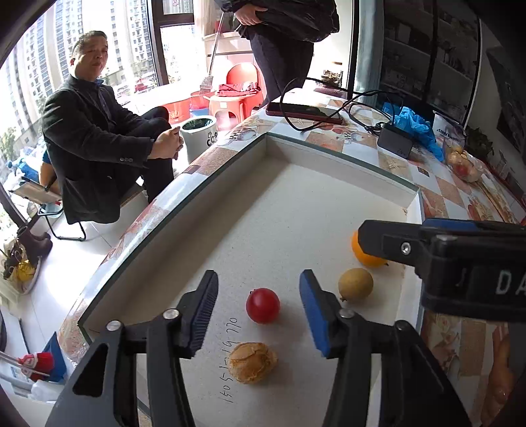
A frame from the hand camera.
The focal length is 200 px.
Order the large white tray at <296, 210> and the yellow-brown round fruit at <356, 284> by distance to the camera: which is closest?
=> yellow-brown round fruit
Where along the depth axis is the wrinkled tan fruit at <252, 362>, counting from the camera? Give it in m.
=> 0.094
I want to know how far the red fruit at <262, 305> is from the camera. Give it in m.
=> 0.116
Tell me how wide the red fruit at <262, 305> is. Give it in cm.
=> 2.2
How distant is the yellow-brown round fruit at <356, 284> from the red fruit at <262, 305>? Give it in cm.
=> 6.5
